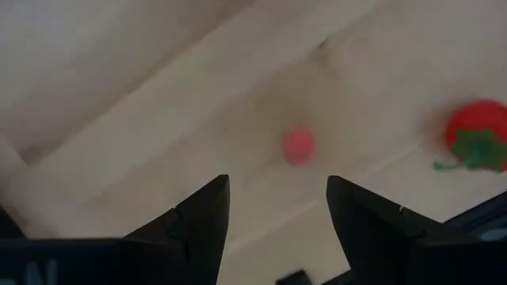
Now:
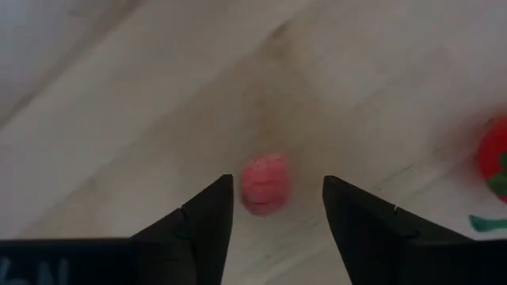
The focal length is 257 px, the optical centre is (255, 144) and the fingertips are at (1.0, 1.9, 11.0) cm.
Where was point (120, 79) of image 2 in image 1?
[202, 74]
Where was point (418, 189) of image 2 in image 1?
[404, 154]
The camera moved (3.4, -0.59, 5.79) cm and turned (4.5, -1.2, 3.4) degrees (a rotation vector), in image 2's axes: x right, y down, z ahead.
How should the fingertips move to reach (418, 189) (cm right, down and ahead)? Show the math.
In image 1: (404, 154)
Lens distortion: small
Corrected for the turn = (404, 154) rotated by (-4.5, 1.2, -3.4) degrees = (413, 165)
Parallax in y = 165 - 189 = -24 px
Pixels from centre = 165 - 144 = 21 px
Depth = (focal length * move down - pixels from centre * move ahead) / parallax = (257 * (-0.59) - 21 * 5.79) / (-24) = (-151.63 - 121.59) / (-24) = -273.22 / (-24) = 11.4 cm
Right of the camera = (x - centre x) * depth / focal length = (418 - 255) * 11.4 / 257 = 7.2 cm
Down from the camera = (y - centre y) * depth / focal length = (189 - 144) * 11.4 / 257 = 2.0 cm
Offset = (right, down, depth) - fingertips = (7.2, 2.0, 11.4) - (1.0, 1.9, 11.0) = (6.2, 0.1, 0.4) cm
If I closed now, would that point be between the fingertips? no
